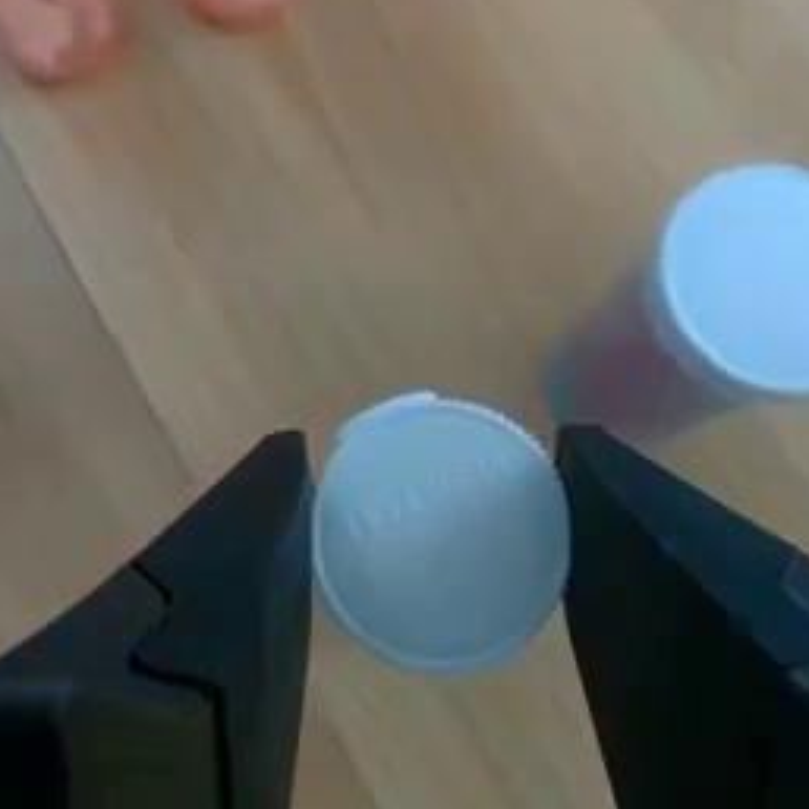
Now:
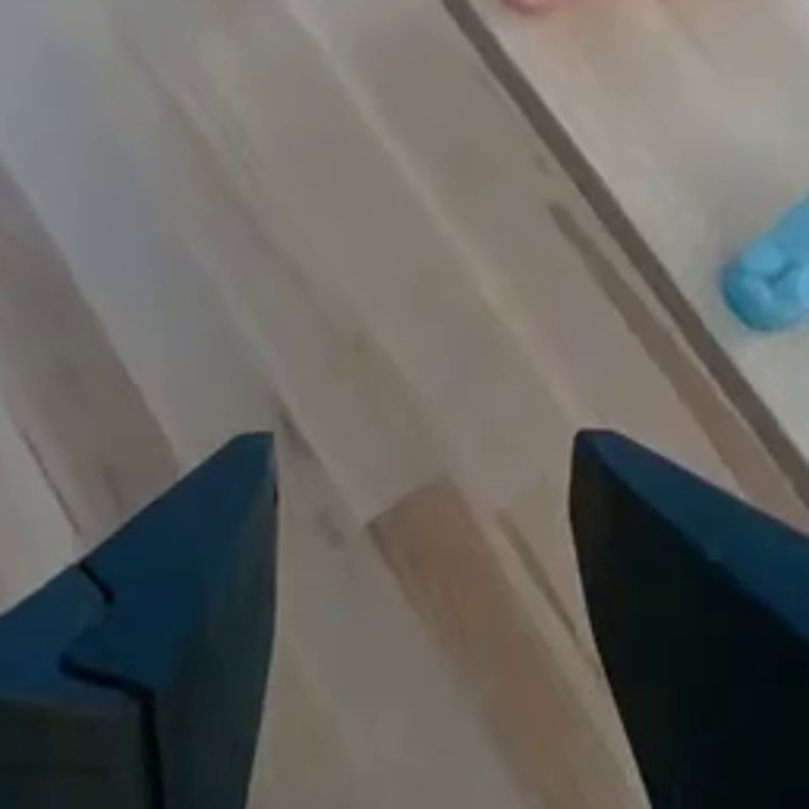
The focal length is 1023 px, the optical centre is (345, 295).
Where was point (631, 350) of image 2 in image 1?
hidden
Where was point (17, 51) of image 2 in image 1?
out of view
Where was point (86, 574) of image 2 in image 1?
on the gripper
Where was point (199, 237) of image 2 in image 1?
out of view
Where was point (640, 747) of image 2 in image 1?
on the gripper
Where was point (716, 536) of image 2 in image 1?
on the gripper
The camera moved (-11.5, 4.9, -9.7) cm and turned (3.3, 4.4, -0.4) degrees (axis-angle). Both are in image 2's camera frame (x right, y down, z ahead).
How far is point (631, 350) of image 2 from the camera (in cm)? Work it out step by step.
Same point in image 1: hidden, so can't triangulate
Depth by eye: about 40.6 cm
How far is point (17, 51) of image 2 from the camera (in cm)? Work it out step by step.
Same point in image 1: out of view, so can't triangulate
Depth by eye: about 41.4 cm
